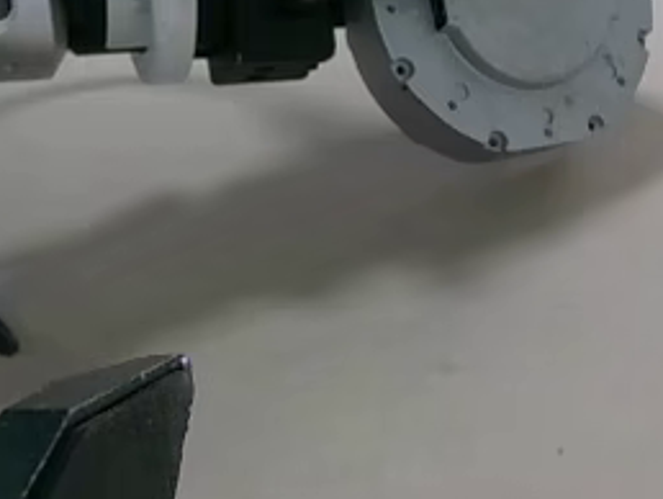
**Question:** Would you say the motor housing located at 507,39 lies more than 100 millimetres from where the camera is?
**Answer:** yep

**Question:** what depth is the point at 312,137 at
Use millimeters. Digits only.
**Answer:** 340

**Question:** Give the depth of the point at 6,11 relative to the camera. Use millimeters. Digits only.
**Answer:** 243

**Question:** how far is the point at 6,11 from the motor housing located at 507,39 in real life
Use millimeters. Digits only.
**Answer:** 128

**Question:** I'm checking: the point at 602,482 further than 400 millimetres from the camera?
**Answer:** nope

